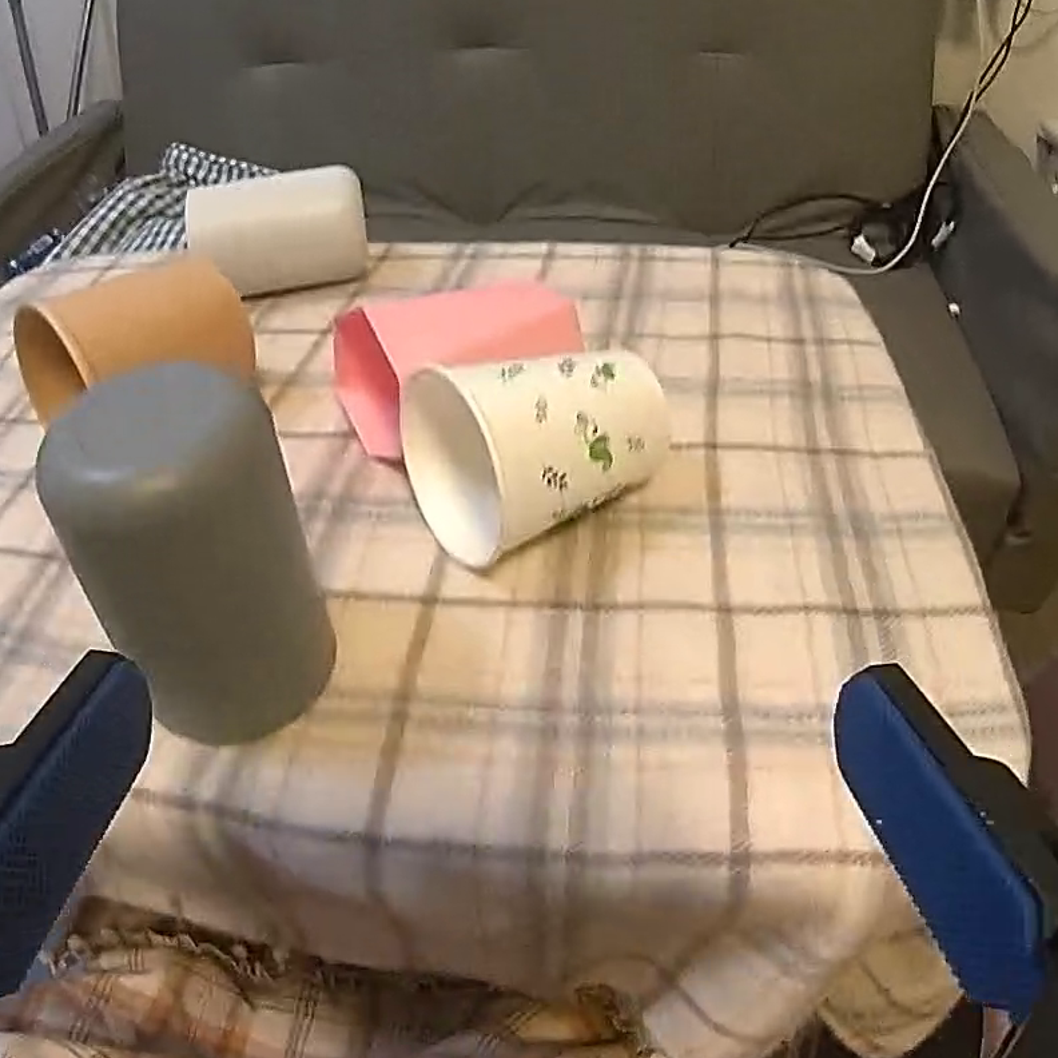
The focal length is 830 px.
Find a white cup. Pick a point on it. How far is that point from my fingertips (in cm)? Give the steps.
Where the fingertips would meet: pixel (505, 651), depth ≈ 12.9 cm
White cup: pixel (514, 446), depth ≈ 25.9 cm
Forward = object depth - fingertip depth = 25.9 - 12.9 = 13.0 cm
Right of the fingertips ≈ 0.4 cm
Down from the fingertips ≈ -3.0 cm
Straight-line distance = √(forward² + right² + down²) = √(13.0² + 0.4² + (-3.0)²) = 13.3 cm
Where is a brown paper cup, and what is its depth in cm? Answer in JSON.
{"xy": [159, 314], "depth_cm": 32.7}
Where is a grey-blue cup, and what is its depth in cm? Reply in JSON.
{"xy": [166, 494], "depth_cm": 18.5}
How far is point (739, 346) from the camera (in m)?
0.41
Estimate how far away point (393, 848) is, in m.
0.20
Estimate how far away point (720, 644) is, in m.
0.26
